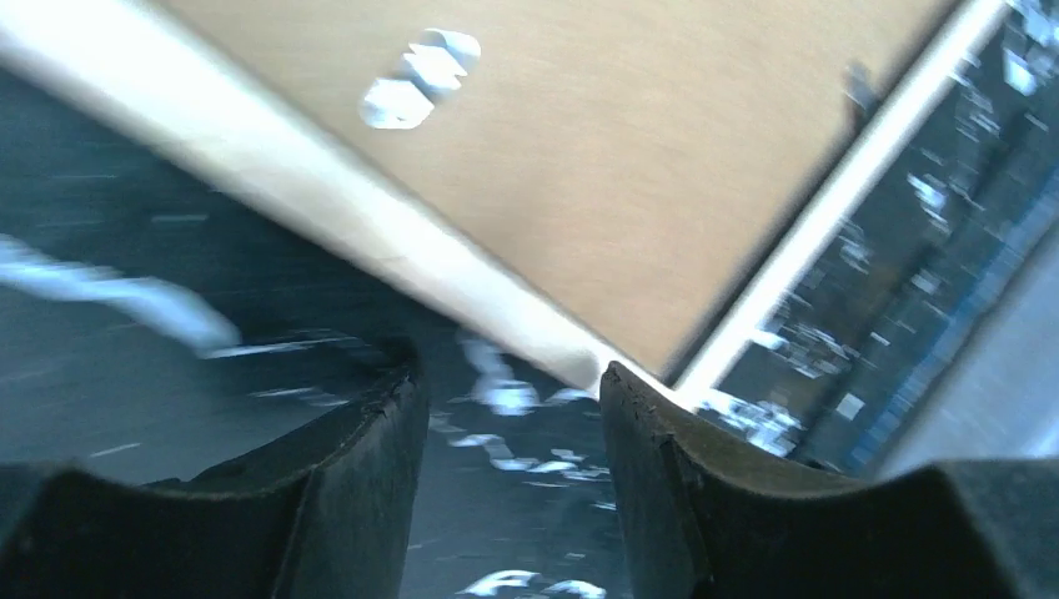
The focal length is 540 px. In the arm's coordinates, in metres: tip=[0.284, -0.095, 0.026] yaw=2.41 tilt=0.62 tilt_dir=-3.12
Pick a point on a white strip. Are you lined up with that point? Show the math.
White strip: pixel (729, 346)
Where the gripper would land, going straight down: (493, 349)
Offset right in the image ≈ 0.081 m
Offset up in the image ≈ -0.012 m
Image right, in the arm's axes = (cos(yaw), sin(yaw)) = (cos(2.41), sin(2.41)) = (-0.744, 0.668)
Image up, in the arm's axes = (-sin(yaw), cos(yaw)) = (-0.668, -0.744)
Move = offset right × image right + offset up × image up = 0.081 × (-0.744, 0.668) + (-0.012) × (-0.668, -0.744) = (-0.052, 0.063) m
Target = tip + move = (0.284, -0.095) + (-0.052, 0.063) = (0.232, -0.032) m
Distance to move = √((-0.052)² + 0.063²) = 0.082 m
Lined up (within 0.02 m)? 0.082 ≥ 0.02, so no
